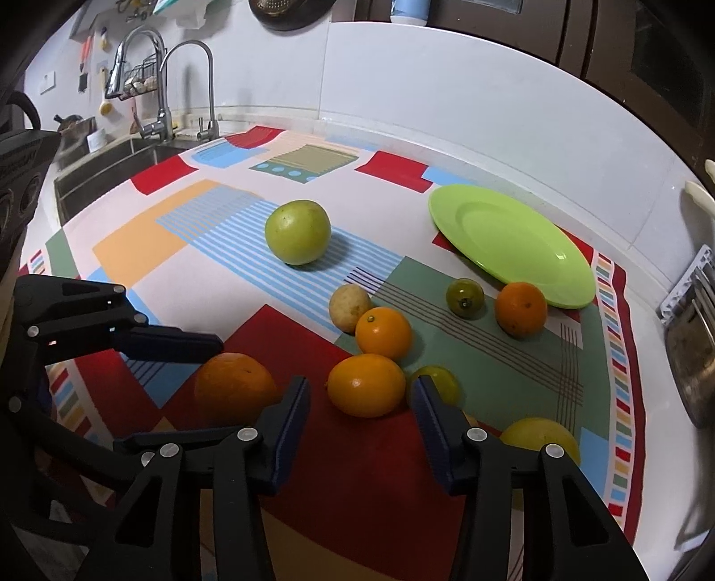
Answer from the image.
Operator: The large green fruit @ 297,233 or the smooth orange @ 366,390, which one's closer?
Robot: The smooth orange is closer to the camera.
Operator: What's the distance to the pale tan fruit @ 350,308 from the camera position? Answer in m.
Robot: Somewhere near 0.158 m.
Operator: Checking: how far is the green plate @ 514,241 from my camera right now? Answer in m.
Robot: Its depth is about 0.281 m.
Operator: The surface at 159,141 is how far from the camera? Answer in m.
Robot: About 0.523 m from the camera.
Operator: What's the as-the-crow-flies distance from the small dark green fruit @ 464,297 to the green plate @ 514,241? Answer in m.
Robot: Estimated: 0.164 m.
Operator: When you look at this photo, can you tell me which of the two, the yellow fruit @ 540,435 or the surface at 271,283, is positioned farther away from the camera that took it?
Robot: The surface at 271,283 is deeper.
